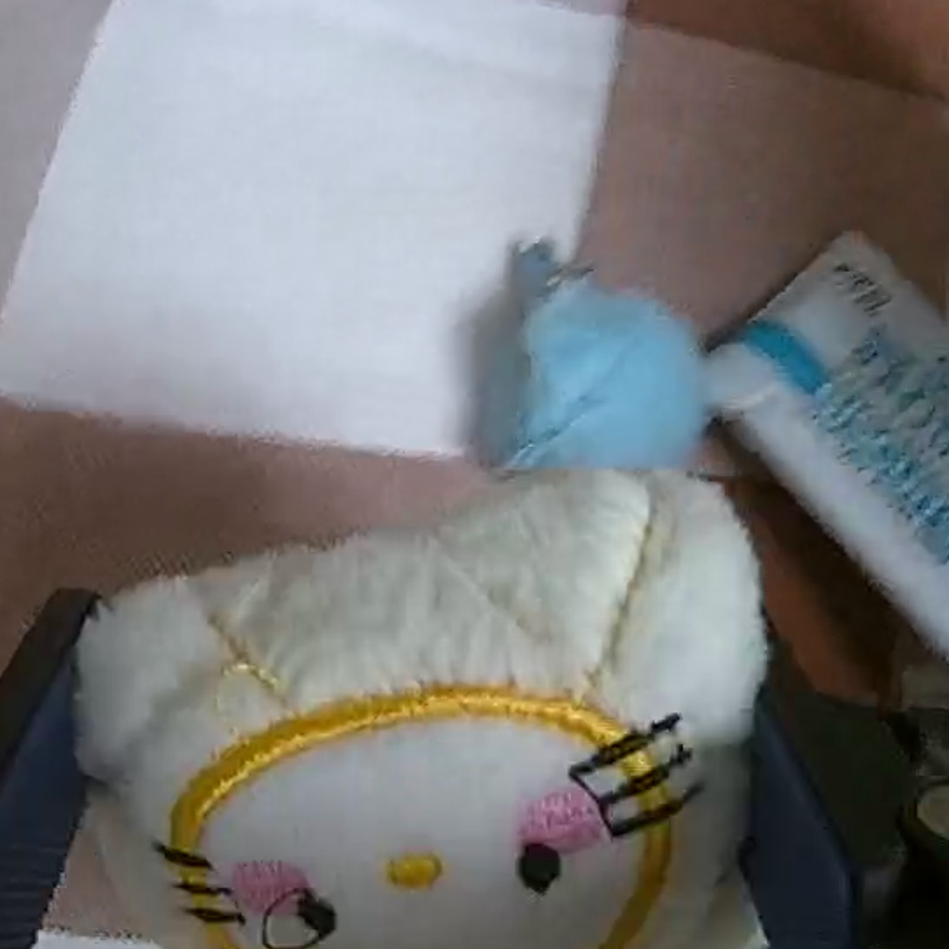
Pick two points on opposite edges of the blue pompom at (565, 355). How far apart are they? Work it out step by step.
Real size ~ 4.6 cm
Endpoints: (478, 355), (702, 355)
Size in pixels = 702 - 478 = 224 px
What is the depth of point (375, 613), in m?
0.095
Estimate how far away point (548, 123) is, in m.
0.232
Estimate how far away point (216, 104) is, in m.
0.213
